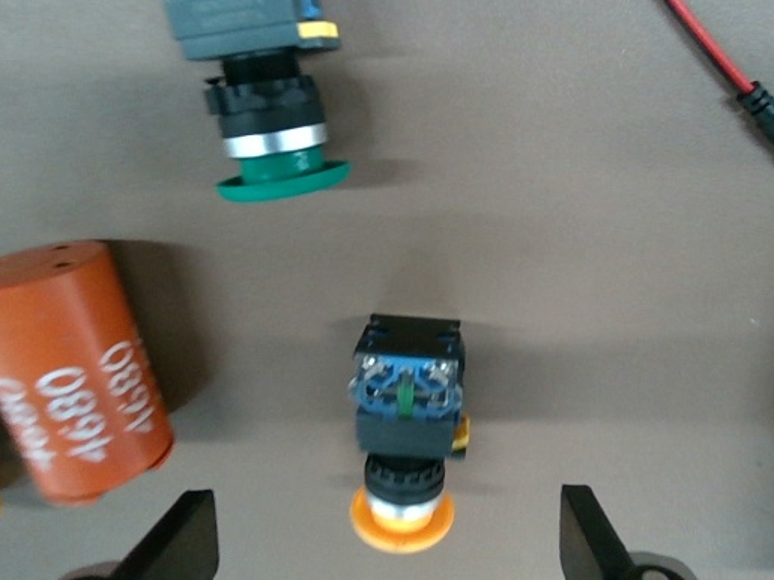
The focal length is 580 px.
How far should the end effector advance along its axis to be level with the orange cylinder at (44, 319)?
14 millimeters
Is the target, the orange cylinder at (44, 319), left or right of where the fingers are?
left
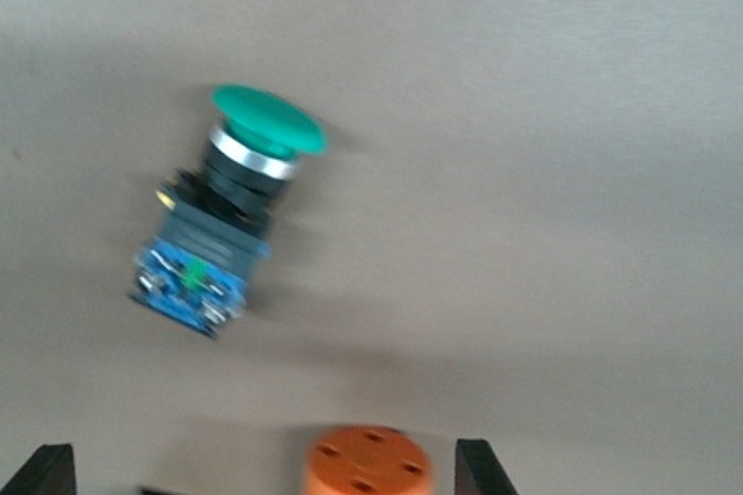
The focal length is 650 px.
How far should the end effector advance along its axis to be level with the green-capped button at (265, 122)?
38 millimeters
Is the target, the orange cylinder at (368, 475), left or right of where the fingers are?
right
